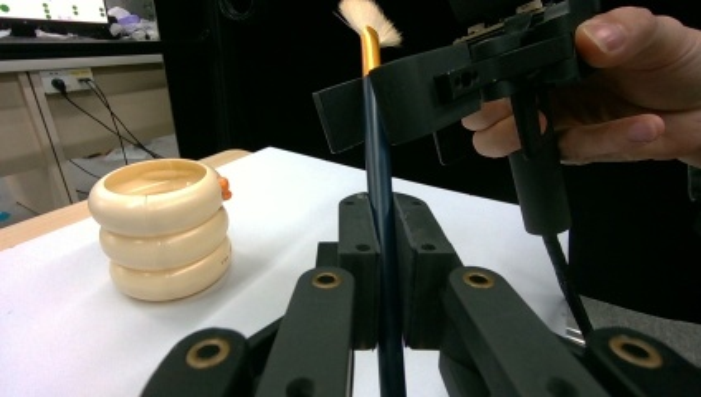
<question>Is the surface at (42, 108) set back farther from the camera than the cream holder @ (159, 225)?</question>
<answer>yes</answer>
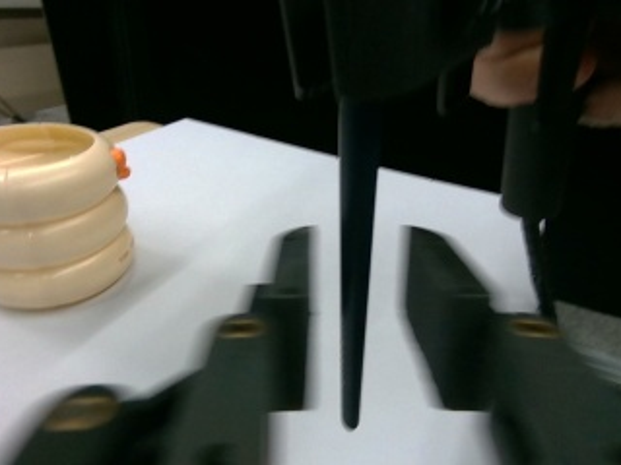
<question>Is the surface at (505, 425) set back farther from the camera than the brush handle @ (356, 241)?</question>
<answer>no</answer>
